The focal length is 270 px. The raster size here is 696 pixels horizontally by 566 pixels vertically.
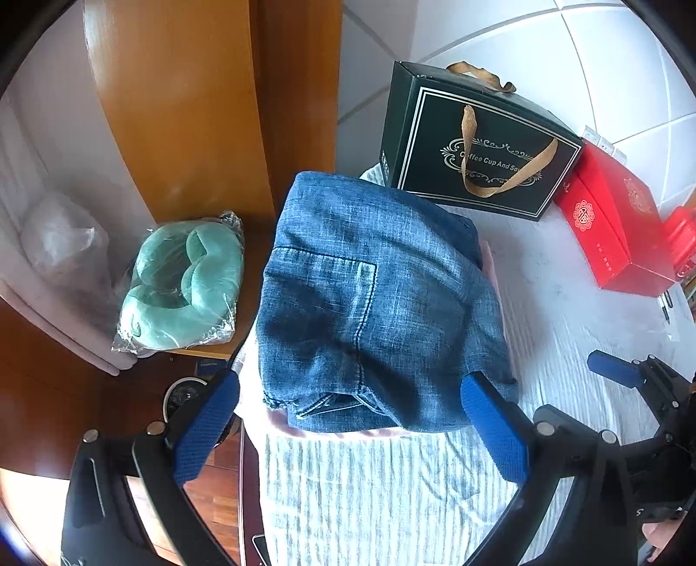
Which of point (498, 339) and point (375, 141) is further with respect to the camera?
point (375, 141)

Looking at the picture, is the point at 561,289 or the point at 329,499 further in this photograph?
the point at 561,289

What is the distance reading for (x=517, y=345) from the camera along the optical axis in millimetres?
242

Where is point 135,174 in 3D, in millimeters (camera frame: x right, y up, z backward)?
(-450, 249, -397)

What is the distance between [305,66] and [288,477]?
1.745ft

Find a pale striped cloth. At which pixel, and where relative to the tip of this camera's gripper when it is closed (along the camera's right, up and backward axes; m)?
(383, 492), offset (0.029, -0.125, -0.038)

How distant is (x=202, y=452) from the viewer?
0.07m

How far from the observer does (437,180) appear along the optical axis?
0.33 m

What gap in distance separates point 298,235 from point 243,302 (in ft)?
0.95

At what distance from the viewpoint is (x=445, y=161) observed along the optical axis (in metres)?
0.30

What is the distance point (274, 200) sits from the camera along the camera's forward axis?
1.695ft

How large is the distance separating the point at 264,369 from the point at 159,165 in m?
0.50

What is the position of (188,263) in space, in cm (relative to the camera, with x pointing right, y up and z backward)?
(-28.3, 5.0, -41.7)

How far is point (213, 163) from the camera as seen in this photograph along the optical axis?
1.378ft

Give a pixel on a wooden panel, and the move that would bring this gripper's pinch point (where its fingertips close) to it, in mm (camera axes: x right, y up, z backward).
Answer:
(196,109), offset (-251, 337, -185)

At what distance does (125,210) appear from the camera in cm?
56.7

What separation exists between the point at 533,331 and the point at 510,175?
0.22m

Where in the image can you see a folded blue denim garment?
[374,301]

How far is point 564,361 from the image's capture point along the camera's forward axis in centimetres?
23.3

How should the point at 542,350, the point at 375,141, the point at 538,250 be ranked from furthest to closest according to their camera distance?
the point at 375,141 > the point at 538,250 > the point at 542,350
